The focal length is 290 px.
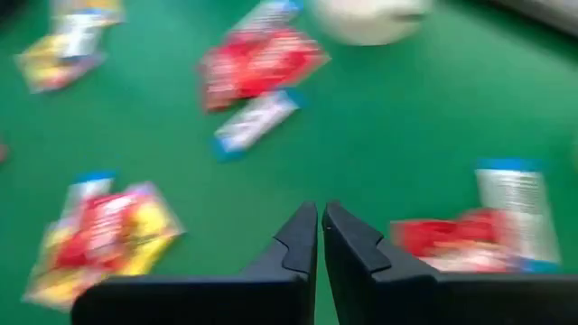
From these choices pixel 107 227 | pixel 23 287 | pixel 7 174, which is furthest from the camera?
pixel 7 174

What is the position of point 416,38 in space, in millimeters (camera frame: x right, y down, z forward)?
(132, -135, 314)

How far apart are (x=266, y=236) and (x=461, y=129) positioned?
210 millimetres

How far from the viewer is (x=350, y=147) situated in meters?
0.29

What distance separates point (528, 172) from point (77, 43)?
544 millimetres

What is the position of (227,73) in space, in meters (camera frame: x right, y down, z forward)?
(-0.076, -0.102, 0.332)

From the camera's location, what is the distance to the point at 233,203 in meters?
0.30

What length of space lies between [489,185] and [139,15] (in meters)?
0.47

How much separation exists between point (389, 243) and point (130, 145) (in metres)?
0.35

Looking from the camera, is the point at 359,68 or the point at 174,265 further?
the point at 359,68

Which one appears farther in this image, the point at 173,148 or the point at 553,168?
the point at 173,148

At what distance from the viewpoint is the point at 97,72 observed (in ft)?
1.28

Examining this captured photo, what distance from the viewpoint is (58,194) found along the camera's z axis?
0.34m

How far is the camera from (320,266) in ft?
0.87

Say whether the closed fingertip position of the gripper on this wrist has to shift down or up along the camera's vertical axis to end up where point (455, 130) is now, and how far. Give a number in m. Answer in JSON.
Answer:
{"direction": "up", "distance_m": 0.050}

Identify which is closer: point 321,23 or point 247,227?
point 247,227

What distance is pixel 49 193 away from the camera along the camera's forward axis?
0.35 metres

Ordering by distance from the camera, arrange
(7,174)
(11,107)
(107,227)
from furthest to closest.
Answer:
(11,107)
(7,174)
(107,227)

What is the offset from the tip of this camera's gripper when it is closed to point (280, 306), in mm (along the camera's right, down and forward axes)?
(-12, -1, -74)

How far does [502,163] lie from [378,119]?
114 millimetres

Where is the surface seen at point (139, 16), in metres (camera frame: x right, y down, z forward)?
(-0.218, -0.207, 0.409)

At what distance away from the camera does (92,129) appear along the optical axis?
0.36 m

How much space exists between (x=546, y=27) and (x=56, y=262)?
1.774 feet

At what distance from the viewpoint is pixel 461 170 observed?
26.5cm

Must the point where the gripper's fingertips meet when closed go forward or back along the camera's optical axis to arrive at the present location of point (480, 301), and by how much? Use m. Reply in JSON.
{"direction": "back", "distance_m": 0.074}

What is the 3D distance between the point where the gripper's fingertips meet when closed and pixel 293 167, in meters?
0.19

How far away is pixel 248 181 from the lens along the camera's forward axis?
0.990 feet
